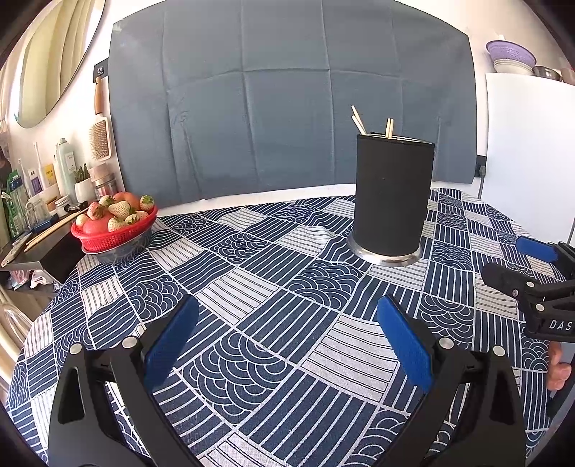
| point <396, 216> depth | 0.239 meters. |
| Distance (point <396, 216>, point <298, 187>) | 0.347 meters. |
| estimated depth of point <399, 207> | 0.233 meters. |
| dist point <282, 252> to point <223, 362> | 0.180 meters. |
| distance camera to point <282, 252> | 0.314 meters. |
